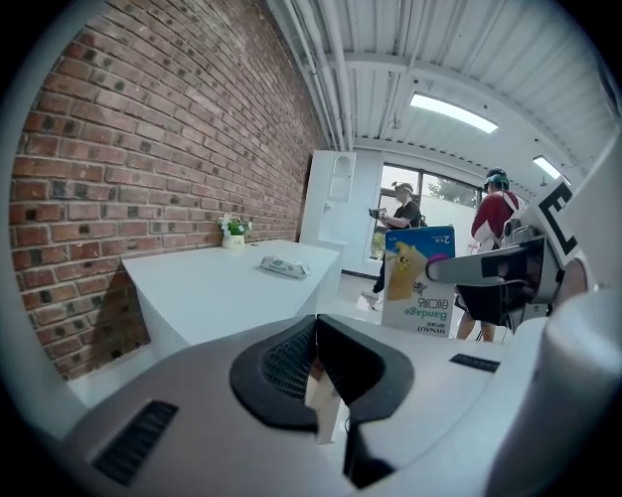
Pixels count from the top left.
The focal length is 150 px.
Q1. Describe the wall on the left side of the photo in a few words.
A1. Reddish-brown brick wall

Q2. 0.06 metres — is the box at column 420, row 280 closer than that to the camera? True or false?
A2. False.

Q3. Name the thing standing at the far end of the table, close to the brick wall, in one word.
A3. Plant

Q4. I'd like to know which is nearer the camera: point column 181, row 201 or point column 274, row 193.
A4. point column 181, row 201

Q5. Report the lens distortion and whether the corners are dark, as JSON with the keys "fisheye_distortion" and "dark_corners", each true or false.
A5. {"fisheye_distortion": true, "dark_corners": true}

